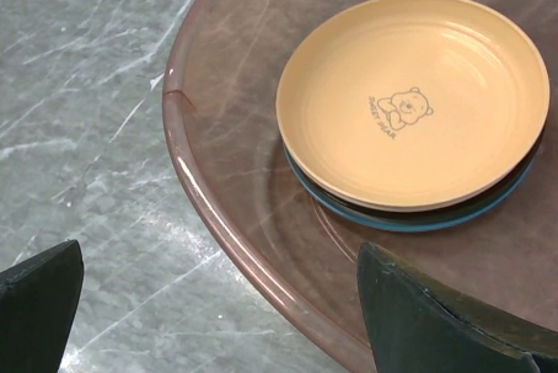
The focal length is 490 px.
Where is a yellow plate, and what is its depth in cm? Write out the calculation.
Location: (414, 97)
Edge pixels: (277, 102), (548, 102)
Apparent size = 548 - 277 = 271 px
True size ≈ 19.8 cm
Distance = focal length × true size / apparent size = 490 × 19.8 / 271 = 35.8 cm
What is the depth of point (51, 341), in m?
0.125
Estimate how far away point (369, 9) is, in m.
0.421
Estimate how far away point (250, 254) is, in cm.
24.2
